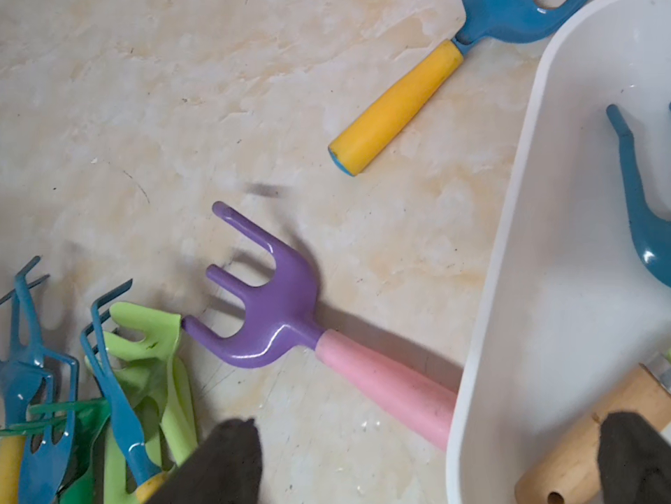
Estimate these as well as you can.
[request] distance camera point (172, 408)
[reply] 32.0 cm.
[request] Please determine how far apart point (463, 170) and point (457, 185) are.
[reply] 1.0 cm.
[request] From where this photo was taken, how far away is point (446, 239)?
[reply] 27.3 cm.
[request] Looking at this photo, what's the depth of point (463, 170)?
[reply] 27.5 cm.
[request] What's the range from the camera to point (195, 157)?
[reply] 39.3 cm.
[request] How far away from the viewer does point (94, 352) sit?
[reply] 35.1 cm.
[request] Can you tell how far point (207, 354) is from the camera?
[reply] 34.3 cm.
